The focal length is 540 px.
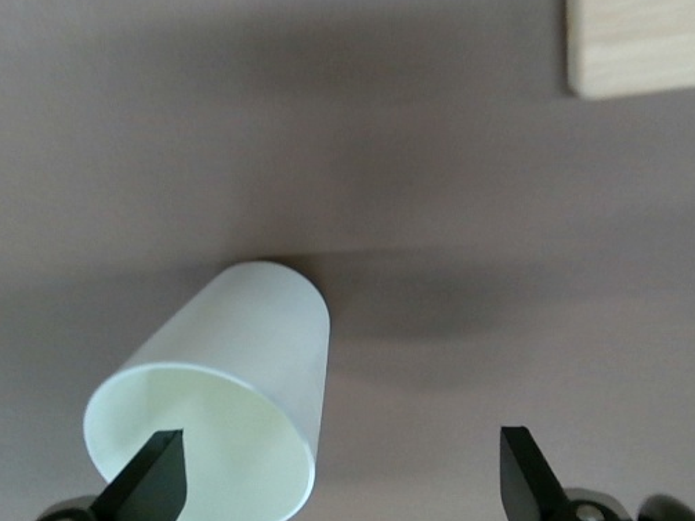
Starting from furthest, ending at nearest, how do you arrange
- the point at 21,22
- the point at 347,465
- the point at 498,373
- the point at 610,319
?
1. the point at 347,465
2. the point at 498,373
3. the point at 610,319
4. the point at 21,22

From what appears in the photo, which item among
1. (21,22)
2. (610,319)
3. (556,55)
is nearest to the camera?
(556,55)

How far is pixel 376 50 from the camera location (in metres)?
0.184

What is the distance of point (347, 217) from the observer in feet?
0.710

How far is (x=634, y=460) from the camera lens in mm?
256

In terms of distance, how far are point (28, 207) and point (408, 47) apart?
176 millimetres

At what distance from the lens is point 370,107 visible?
0.635ft

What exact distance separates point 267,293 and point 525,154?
4.34 inches

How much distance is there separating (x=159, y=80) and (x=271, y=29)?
0.158 ft

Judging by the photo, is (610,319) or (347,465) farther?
(347,465)

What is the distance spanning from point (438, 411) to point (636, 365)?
0.092m

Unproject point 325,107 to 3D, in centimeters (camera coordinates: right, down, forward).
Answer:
(-0.8, -5.7, 19.6)

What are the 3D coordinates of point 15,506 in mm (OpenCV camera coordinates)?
(-203, 150, 342)

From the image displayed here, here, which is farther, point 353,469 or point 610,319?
point 353,469

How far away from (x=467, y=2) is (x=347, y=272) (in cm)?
11.4

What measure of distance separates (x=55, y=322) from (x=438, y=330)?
18.4 centimetres

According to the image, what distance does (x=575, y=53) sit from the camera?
0.165 m

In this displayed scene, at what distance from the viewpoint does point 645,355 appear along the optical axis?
0.226 metres

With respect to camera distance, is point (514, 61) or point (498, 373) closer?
point (514, 61)

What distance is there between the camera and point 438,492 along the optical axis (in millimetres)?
285

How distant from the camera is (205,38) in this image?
0.191m

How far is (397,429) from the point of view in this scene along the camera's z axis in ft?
0.878

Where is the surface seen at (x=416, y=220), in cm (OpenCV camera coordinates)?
(2.8, -1.6, 21.2)
